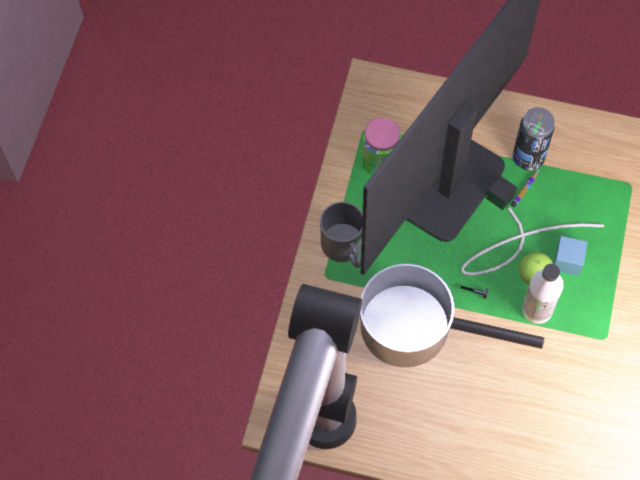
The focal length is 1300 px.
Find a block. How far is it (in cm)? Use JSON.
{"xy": [501, 193], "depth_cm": 251.2}
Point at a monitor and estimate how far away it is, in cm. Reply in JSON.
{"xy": [440, 143], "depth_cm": 234.1}
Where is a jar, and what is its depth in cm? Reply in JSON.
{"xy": [378, 142], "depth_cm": 247.0}
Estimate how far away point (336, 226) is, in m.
2.527
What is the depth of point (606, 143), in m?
2.600
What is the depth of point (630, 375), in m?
2.398
